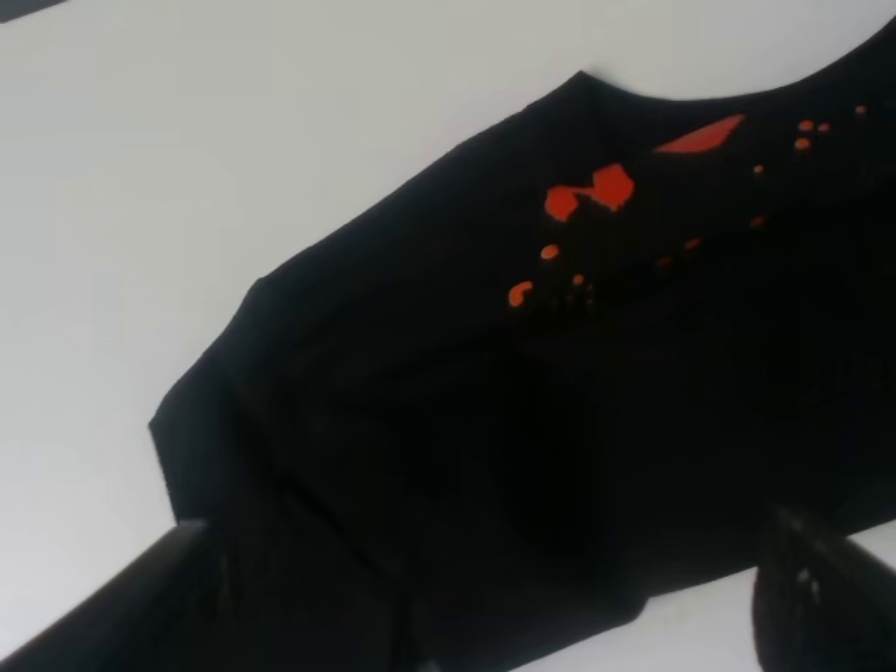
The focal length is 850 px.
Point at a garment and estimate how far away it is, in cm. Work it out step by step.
Position in the image: (527, 405)
Endpoints: (474, 137), (654, 593)
Size in the image = √((654 - 474)² + (593 - 137)²) = 490 px
Actual size ≈ 16.1 cm
Depth = focal length · actual size / size in the image = 850 · 16.1 / 490 = 27.9 cm
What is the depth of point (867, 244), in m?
0.26
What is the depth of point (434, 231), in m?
0.29
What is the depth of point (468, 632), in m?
0.27
